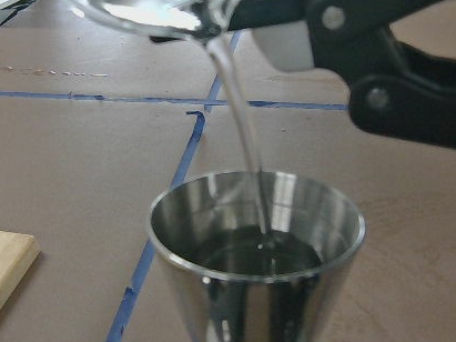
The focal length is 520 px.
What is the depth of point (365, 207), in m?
0.424
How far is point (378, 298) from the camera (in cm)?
34.8
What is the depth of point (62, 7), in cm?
91.2
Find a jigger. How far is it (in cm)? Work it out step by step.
Pixel: (252, 324)
Endpoints: (164, 273), (346, 273)
Size in pixels = 346 − 164 = 182 px
Actual size ≈ 5.7 cm
Depth = focal length × actual size ÷ size in pixels = 520 × 5.7 ÷ 182 = 16.3 cm
